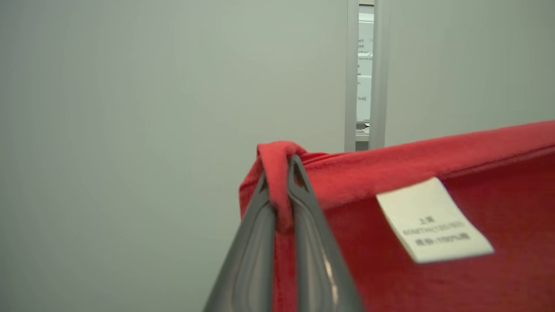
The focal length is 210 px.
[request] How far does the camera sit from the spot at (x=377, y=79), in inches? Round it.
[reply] 20 in
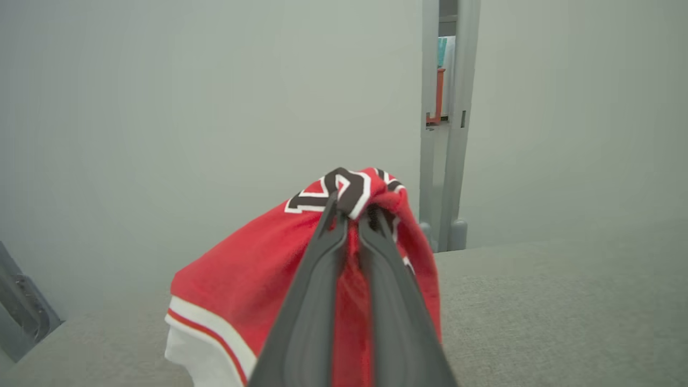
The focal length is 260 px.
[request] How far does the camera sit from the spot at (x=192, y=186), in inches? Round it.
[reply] 21 in
